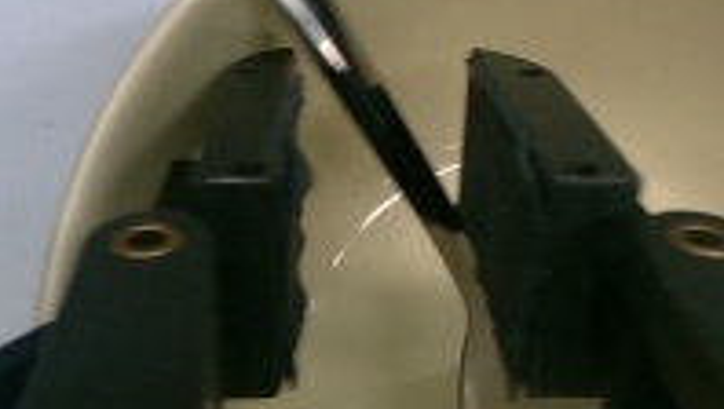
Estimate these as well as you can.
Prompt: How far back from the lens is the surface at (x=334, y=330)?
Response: 14.3 cm

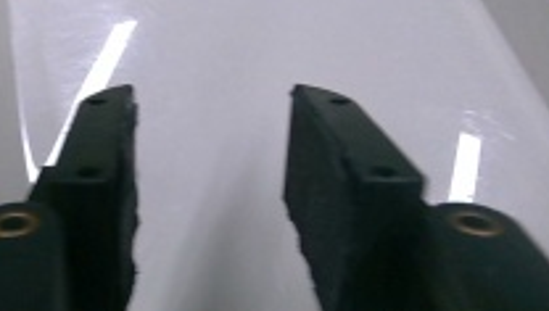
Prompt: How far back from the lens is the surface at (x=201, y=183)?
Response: 14.9 cm

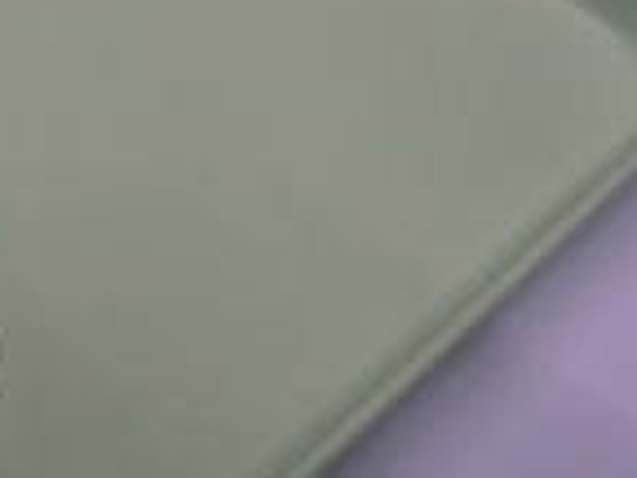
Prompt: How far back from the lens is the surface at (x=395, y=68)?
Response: 21.8 cm

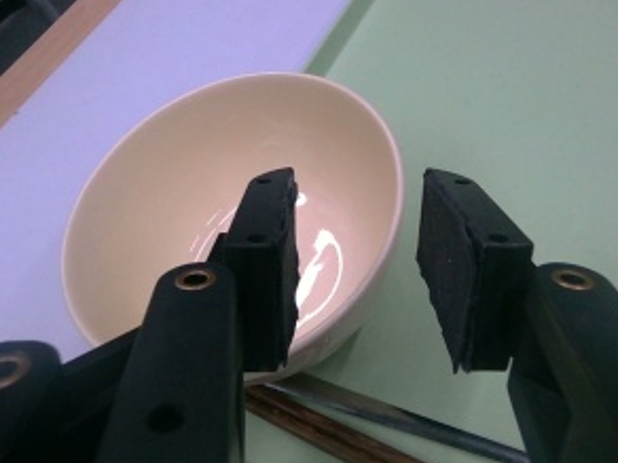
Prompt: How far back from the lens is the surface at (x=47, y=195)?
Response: 29.4 cm

